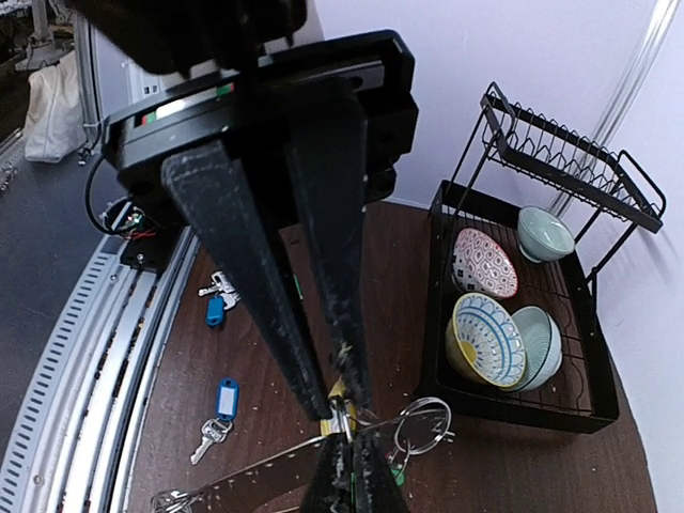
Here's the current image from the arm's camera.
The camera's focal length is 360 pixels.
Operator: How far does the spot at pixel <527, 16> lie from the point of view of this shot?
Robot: 46 cm.
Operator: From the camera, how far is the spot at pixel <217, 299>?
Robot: 43 cm.
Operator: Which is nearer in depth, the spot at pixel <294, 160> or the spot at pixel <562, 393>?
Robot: The spot at pixel <294, 160>.
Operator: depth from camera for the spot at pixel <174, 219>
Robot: 12 cm.
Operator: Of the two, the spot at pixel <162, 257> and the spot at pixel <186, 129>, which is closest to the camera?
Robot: The spot at pixel <186, 129>.
